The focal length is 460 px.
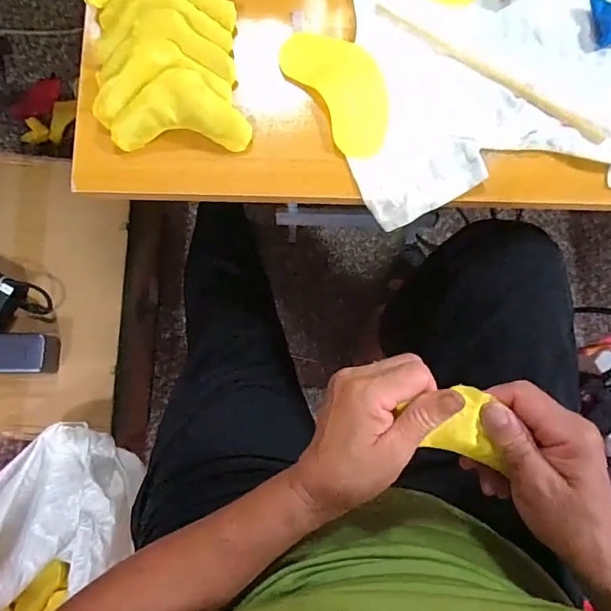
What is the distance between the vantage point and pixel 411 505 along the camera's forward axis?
35.4 centimetres

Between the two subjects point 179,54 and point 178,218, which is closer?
point 179,54

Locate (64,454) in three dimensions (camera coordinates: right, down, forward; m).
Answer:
(-0.318, 0.196, 0.605)

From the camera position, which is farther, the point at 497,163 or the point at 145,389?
the point at 145,389

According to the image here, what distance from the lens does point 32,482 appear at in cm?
58.8

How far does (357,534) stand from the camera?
320 mm

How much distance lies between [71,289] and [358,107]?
506 mm

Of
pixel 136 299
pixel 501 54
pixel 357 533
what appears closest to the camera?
pixel 357 533

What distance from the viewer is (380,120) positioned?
1.274ft

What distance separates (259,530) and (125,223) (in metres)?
0.55

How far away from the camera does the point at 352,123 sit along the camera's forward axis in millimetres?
388

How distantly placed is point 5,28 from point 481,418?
1199mm

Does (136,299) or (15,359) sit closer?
(15,359)

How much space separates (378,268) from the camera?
2.907 ft

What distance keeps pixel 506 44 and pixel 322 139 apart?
19.1 centimetres

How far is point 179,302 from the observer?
0.75 metres

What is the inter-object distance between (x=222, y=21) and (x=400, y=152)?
0.615ft

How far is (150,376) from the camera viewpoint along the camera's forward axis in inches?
28.25

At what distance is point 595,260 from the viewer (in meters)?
0.90

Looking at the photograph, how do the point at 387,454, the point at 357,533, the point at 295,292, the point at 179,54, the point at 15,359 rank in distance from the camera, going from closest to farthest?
the point at 387,454
the point at 357,533
the point at 179,54
the point at 15,359
the point at 295,292

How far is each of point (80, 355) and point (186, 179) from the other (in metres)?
0.39

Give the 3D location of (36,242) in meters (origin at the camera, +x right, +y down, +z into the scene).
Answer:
(-0.398, -0.092, 0.679)

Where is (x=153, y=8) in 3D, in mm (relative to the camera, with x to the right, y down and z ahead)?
(-120, -234, 362)
